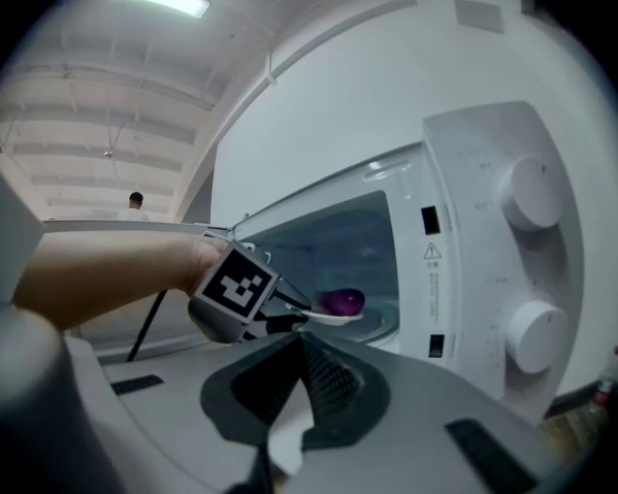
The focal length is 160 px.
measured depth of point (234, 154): 115 centimetres
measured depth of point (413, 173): 11 centimetres
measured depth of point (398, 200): 12 centimetres
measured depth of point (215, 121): 164 centimetres
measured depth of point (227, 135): 136 centimetres
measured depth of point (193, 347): 19 centimetres
